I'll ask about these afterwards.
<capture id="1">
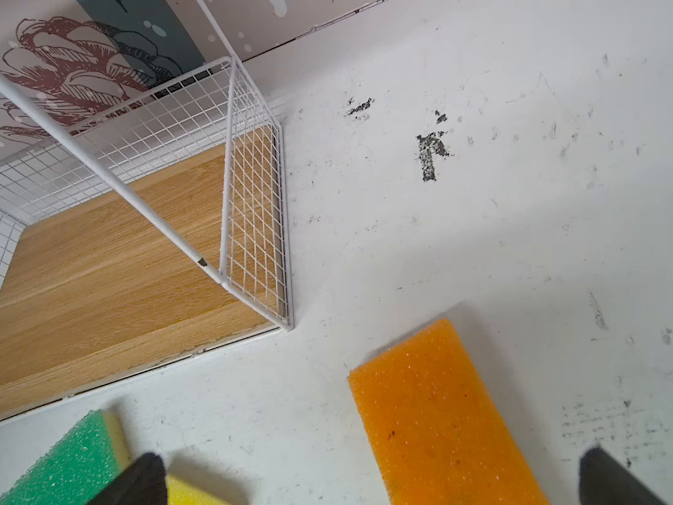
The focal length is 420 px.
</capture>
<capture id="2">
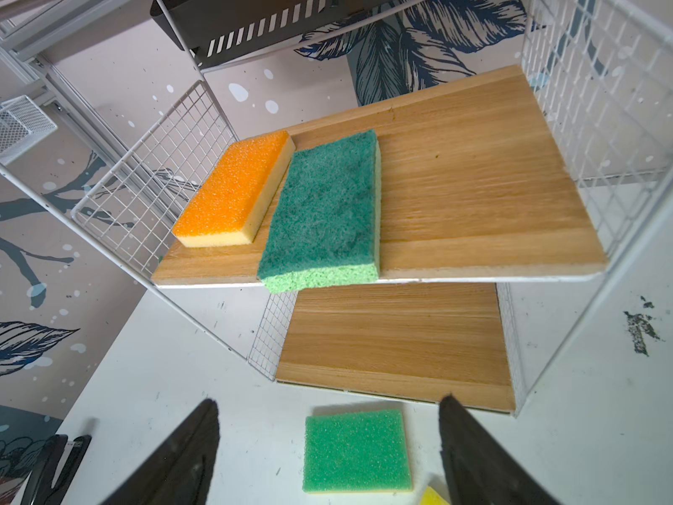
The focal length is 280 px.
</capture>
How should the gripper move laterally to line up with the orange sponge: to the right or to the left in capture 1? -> right
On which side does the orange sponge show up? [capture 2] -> left
